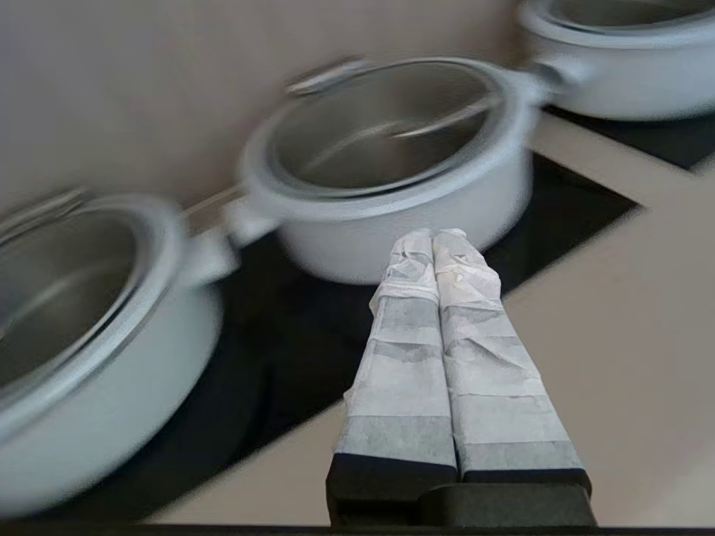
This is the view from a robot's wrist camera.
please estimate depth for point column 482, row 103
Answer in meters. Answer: roughly 0.594 m
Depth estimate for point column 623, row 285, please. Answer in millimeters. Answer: roughly 473 mm
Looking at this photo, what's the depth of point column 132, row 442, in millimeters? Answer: roughly 464 mm
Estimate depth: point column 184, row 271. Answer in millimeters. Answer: roughly 502 mm
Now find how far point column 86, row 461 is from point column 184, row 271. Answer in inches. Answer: roughly 7.5 in
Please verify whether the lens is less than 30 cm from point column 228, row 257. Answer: no
